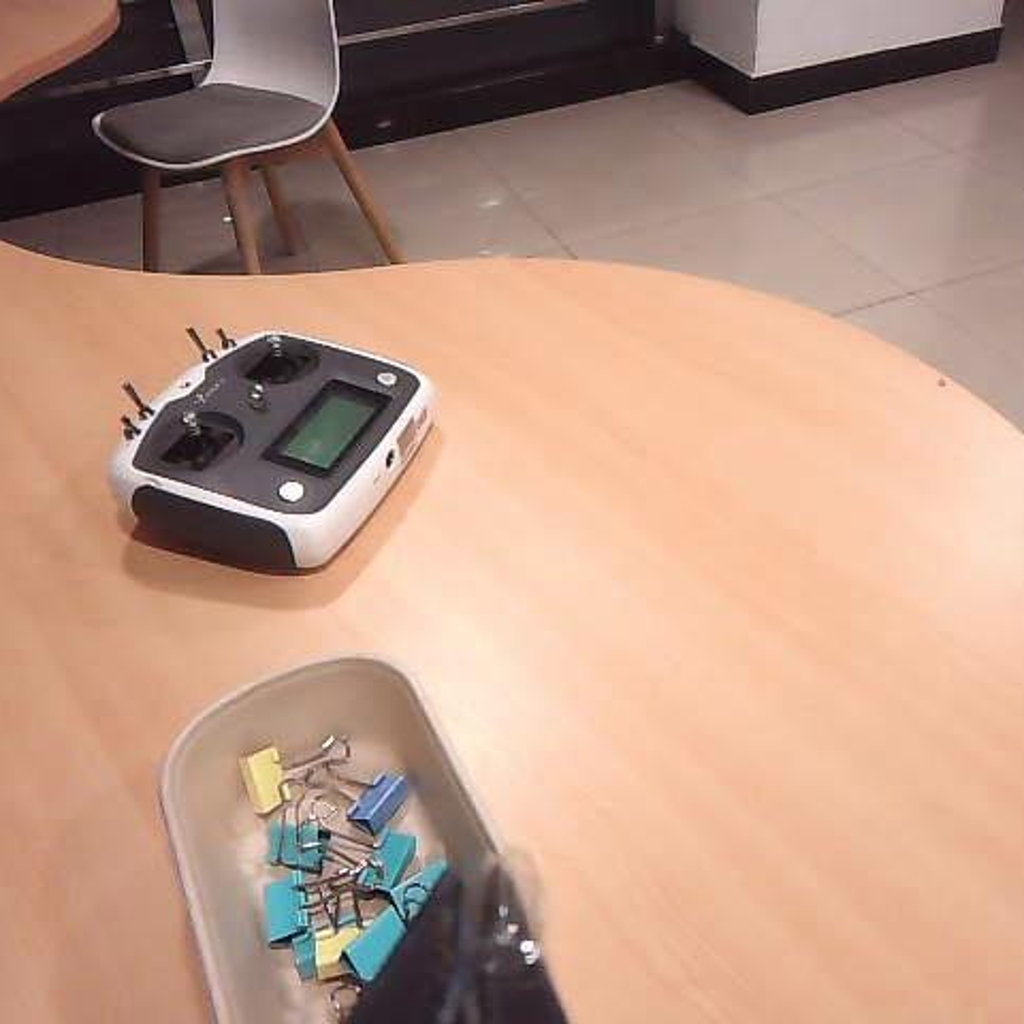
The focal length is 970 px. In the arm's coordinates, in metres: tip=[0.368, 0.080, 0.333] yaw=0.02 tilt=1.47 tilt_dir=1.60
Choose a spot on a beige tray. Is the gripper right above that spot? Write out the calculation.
Beige tray: pixel (361, 698)
Where the gripper would land: below the picture
Gap right in the picture ≈ -0.113 m
Gap up in the picture ≈ 0.249 m
Picture right, in the arm's axes = (cos(yaw), sin(yaw)) = (cos(0.02), sin(0.02)) = (1.000, 0.020)
Picture up, in the arm's axes = (-sin(yaw), cos(yaw)) = (-0.020, 1.000)
Move = gap right × picture right + gap up × picture up = -0.113 × (1.000, 0.020) + 0.249 × (-0.020, 1.000) = (-0.118, 0.247) m
New position = tip + move = (0.368, 0.080) + (-0.118, 0.247) = (0.250, 0.327) m
Distance to move = √((-0.118)² + 0.247²) = 0.274 m
Lined up (within 0.02 m)? 0.274 ≥ 0.02, so no
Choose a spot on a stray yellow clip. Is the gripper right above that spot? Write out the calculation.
Stray yellow clip: pixel (261, 769)
Where the gripper would land: below the picture
Gap right in the picture ≈ -0.156 m
Gap up in the picture ≈ 0.221 m
Picture right, in the arm's axes = (cos(yaw), sin(yaw)) = (cos(0.02), sin(0.02)) = (1.000, 0.020)
Picture up, in the arm's axes = (-sin(yaw), cos(yaw)) = (-0.020, 1.000)
Move = gap right × picture right + gap up × picture up = -0.156 × (1.000, 0.020) + 0.221 × (-0.020, 1.000) = (-0.160, 0.218) m
New position = tip + move = (0.368, 0.080) + (-0.160, 0.218) = (0.208, 0.298) m
Distance to move = √((-0.160)² + 0.218²) = 0.270 m
Lined up (within 0.02 m)? 0.270 ≥ 0.02, so no
